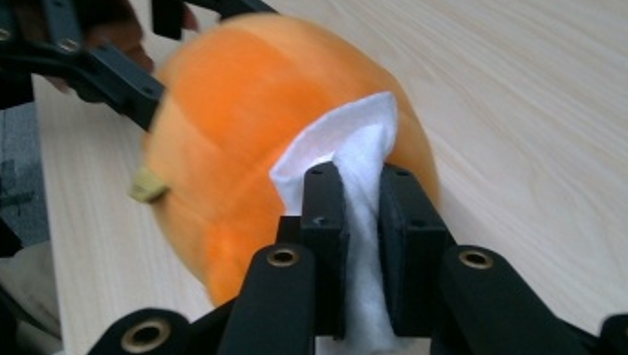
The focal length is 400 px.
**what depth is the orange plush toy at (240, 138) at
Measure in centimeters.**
Around 12.7 centimetres.

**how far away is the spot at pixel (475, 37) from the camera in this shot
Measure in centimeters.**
Around 28.4 centimetres.

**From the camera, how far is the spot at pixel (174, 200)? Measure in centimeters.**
Around 13.6 centimetres.

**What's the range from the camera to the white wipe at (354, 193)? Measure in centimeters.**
Around 9.4 centimetres.

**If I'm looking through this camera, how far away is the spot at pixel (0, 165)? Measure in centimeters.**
Around 132.7 centimetres.

